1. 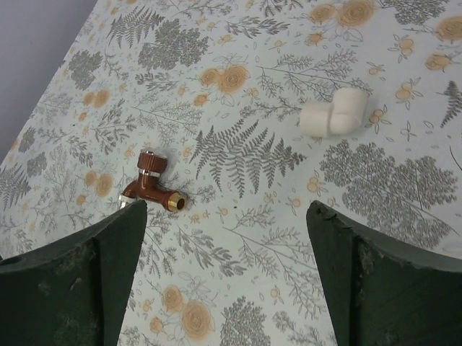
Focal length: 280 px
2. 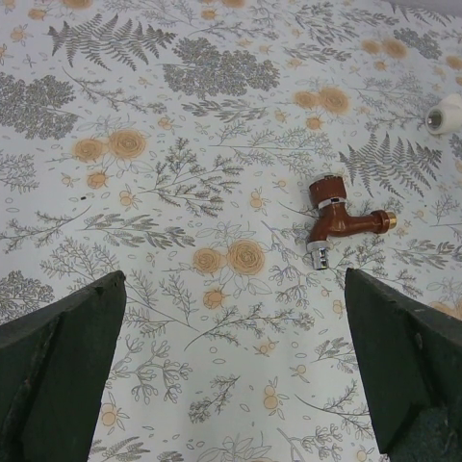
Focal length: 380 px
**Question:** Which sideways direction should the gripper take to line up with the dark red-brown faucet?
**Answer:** Right

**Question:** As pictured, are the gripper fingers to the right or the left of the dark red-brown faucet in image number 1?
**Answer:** Right

